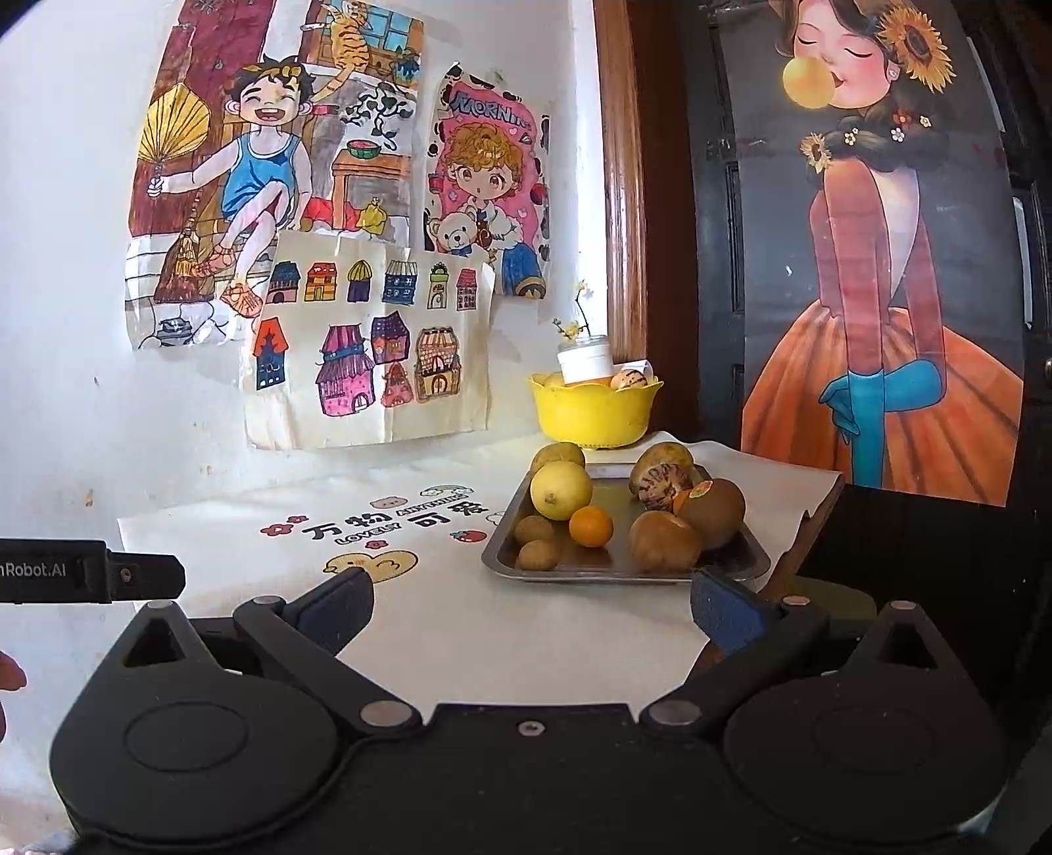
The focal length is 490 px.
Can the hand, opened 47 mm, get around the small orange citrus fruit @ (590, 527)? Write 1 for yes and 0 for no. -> 1
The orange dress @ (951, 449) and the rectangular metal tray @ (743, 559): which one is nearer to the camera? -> The rectangular metal tray, by the look of it.
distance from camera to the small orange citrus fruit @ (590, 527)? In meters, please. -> 0.384 m or so.
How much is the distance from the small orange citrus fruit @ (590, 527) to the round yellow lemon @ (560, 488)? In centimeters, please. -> Around 5.9 cm, point to point.
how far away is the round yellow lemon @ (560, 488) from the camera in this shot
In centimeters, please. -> Depth: 43.2 cm.
